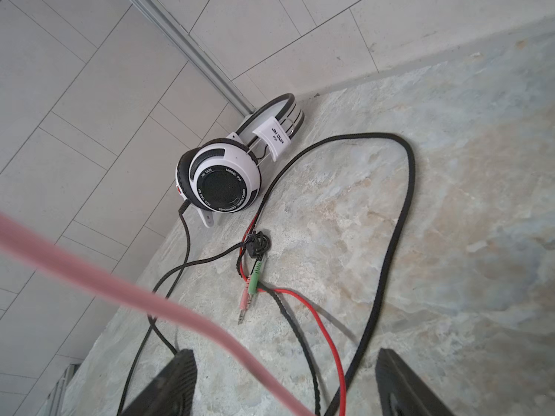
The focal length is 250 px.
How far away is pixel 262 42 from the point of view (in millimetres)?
463

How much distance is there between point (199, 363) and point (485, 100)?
35.5 centimetres

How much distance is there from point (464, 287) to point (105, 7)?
0.730 metres

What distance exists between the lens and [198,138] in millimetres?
659

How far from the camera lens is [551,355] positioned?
0.347ft

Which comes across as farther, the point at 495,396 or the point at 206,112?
the point at 206,112

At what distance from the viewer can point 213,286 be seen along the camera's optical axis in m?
0.333

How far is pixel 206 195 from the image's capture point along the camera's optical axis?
34.4 cm

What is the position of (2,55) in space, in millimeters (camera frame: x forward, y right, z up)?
(474, -490, 257)

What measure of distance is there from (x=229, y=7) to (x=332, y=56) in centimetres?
20.1

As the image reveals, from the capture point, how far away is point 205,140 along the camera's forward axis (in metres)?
0.668

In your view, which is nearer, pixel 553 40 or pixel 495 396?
pixel 495 396

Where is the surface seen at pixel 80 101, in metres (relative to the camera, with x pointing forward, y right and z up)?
(0.536, -0.403, 0.205)

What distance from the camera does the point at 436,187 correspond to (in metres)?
0.187

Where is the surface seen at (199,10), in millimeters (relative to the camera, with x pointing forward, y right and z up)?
(500, -149, 351)

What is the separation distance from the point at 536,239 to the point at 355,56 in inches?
12.67

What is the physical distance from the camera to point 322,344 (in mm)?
183

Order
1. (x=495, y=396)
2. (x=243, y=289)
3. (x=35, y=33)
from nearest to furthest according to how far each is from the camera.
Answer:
(x=495, y=396) → (x=243, y=289) → (x=35, y=33)

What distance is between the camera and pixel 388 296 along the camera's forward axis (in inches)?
6.64

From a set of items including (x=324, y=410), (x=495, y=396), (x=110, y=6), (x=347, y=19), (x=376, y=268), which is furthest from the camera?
(x=110, y=6)

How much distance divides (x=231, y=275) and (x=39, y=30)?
57.3 centimetres

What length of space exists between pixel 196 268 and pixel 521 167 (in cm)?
39.0

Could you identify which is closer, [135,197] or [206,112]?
[135,197]
